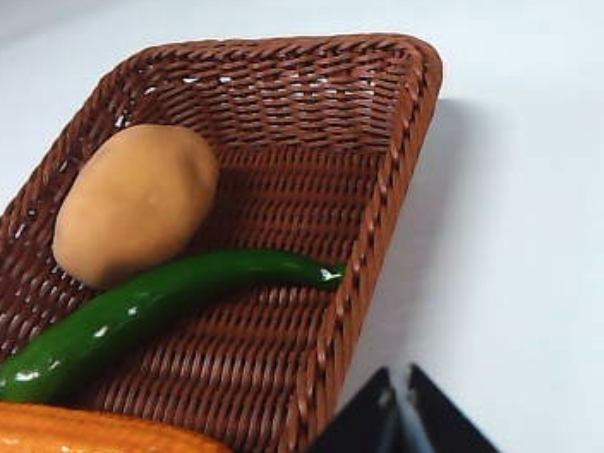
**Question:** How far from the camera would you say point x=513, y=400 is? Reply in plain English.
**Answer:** It's about 313 millimeters away.

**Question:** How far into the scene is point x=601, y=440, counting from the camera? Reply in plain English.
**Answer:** 290 millimeters from the camera.

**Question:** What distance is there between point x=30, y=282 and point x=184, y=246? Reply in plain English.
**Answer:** Around 76 millimeters, point to point.

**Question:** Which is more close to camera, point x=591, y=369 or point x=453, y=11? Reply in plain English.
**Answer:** Point x=591, y=369 is closer to the camera.

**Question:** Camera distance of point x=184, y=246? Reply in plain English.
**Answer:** Around 376 millimeters.

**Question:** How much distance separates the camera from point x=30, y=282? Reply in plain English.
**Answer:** It's about 389 millimeters away.

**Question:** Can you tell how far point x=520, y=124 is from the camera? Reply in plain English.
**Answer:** Roughly 425 millimeters.

